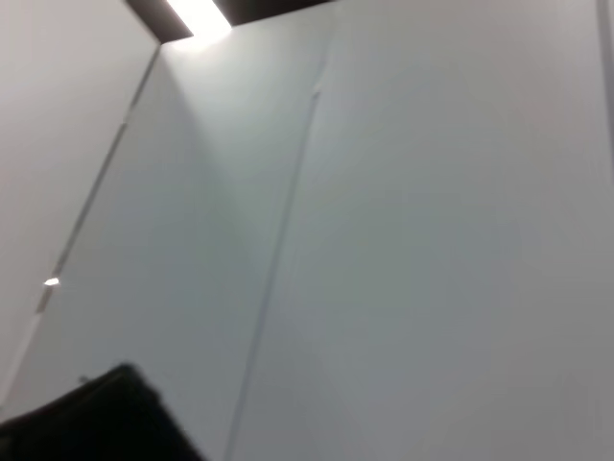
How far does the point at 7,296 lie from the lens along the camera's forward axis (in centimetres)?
87.6

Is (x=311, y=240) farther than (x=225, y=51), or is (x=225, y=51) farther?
(x=225, y=51)

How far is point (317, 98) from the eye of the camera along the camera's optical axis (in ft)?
2.901

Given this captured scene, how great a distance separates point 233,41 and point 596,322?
81.3 centimetres

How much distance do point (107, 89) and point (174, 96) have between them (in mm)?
124

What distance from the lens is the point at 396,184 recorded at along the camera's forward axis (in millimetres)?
721

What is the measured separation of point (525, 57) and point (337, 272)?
1.173 feet

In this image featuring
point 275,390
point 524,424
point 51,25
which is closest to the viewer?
point 524,424

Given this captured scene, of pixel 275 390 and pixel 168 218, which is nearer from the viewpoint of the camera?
pixel 275 390

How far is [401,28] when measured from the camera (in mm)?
877

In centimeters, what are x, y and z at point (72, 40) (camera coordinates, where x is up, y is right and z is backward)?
(33.5, -42.3, -103.0)

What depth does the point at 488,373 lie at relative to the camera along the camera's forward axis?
21.58 inches

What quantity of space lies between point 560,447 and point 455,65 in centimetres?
49.7

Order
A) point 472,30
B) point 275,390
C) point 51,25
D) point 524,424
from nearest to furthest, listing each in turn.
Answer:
point 524,424 → point 275,390 → point 472,30 → point 51,25

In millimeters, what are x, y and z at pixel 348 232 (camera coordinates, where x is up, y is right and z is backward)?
(-1, 44, -719)

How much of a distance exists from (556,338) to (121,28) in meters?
0.977

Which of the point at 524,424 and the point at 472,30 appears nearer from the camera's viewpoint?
the point at 524,424

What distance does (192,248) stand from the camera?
83.9 centimetres

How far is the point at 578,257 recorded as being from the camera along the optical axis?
56.5cm

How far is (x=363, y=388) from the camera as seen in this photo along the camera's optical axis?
600 millimetres

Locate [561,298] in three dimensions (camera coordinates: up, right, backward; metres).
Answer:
(-0.062, 0.234, -0.552)

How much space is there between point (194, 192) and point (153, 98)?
30.8 cm

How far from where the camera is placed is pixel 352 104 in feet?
2.754
